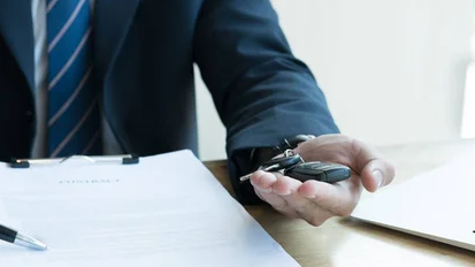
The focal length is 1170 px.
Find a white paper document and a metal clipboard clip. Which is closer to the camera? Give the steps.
White paper document: at (121, 234), depth ≈ 81.1 cm
Metal clipboard clip: at (62, 160), depth ≈ 93.3 cm
Depths: 81.1 < 93.3
Closer: white paper document
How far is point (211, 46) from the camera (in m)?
1.144
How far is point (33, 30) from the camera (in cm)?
113.4
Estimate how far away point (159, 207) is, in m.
0.853
